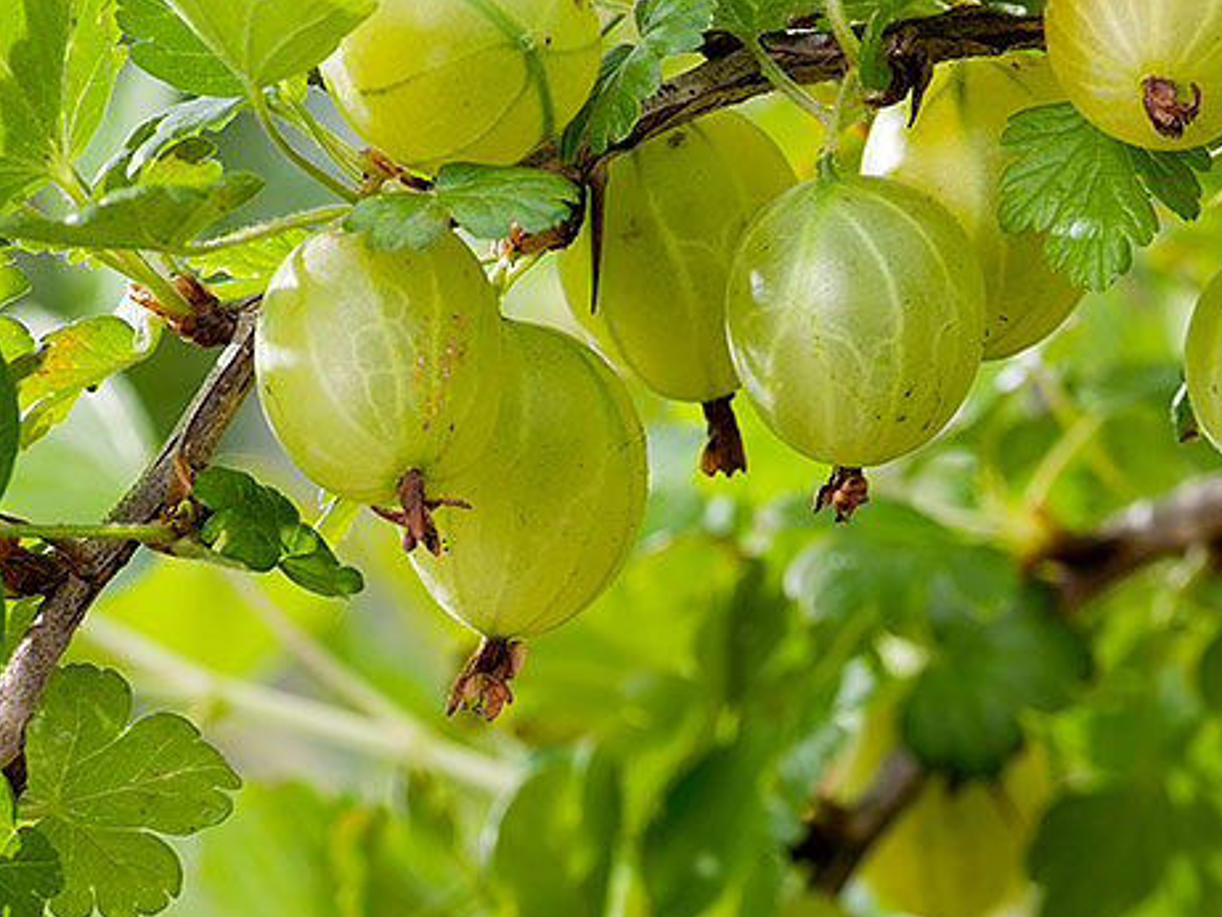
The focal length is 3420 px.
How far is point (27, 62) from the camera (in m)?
0.221
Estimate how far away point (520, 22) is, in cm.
21.2
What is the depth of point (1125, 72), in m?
0.209
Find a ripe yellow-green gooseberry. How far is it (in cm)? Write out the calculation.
Position in the image: (534, 502)
Edges: (481, 708), (581, 343)
Size in pixels = √((581 - 481)² + (708 - 343)²) = 378 px
True size ≈ 2.5 cm
Depth = focal length × true size / size in pixels = 3420 × 2.5 / 378 = 22.6 cm
